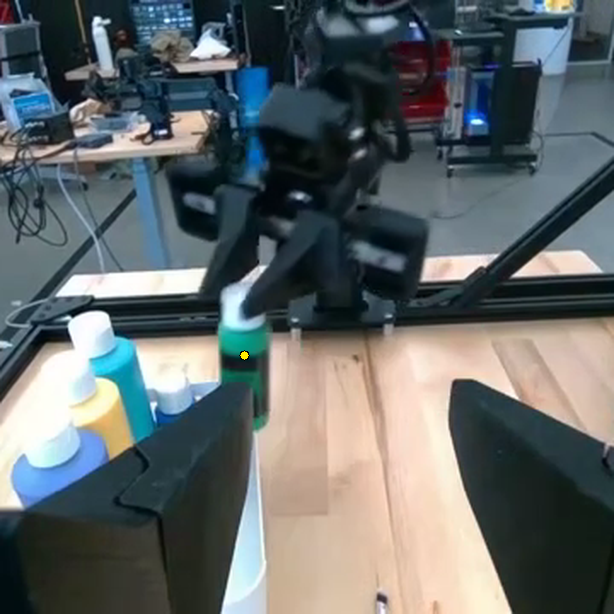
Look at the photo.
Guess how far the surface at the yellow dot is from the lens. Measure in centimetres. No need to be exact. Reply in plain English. 34 centimetres.
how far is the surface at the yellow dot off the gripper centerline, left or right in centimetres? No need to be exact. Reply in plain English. 5 centimetres to the left, roughly.
